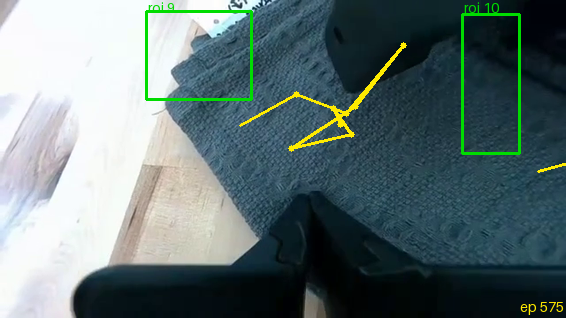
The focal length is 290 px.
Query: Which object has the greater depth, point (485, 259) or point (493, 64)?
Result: point (493, 64)
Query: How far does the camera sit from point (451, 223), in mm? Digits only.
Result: 94
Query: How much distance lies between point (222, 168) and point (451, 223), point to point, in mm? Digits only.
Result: 82
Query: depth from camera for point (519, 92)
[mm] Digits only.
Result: 108
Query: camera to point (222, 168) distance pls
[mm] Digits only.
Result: 109
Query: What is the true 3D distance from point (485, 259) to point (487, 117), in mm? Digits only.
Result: 53
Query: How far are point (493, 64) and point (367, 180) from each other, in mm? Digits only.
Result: 70
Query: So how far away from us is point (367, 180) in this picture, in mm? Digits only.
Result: 105
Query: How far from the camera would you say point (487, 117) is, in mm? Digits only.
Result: 107
